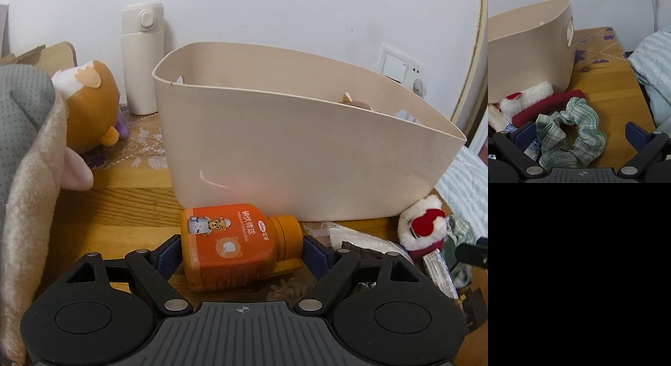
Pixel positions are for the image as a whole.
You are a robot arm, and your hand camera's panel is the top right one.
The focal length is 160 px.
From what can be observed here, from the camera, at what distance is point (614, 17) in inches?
16.92

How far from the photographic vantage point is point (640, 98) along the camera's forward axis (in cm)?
22.2

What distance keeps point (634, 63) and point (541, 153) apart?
240 mm

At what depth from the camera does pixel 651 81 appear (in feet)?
0.86

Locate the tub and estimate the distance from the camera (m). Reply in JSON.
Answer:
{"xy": [498, 65], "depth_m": 0.186}

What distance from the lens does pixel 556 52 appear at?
19.4 cm

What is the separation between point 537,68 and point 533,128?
0.315ft

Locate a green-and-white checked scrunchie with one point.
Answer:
(575,129)

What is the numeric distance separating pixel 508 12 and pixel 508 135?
1.130 ft

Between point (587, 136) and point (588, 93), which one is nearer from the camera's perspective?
point (587, 136)

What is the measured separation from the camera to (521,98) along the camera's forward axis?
17.6 cm

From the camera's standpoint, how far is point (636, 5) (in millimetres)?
402

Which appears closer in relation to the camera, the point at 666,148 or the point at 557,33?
the point at 666,148

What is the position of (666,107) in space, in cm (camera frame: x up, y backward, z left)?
(-2.8, -24.7, -15.0)

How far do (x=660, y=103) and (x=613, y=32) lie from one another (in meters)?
0.24

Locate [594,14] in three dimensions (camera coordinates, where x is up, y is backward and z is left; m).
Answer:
(0.222, -0.427, -0.043)

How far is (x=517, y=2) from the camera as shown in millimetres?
394

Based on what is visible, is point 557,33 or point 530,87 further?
point 530,87

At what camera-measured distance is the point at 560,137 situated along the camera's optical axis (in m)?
0.15
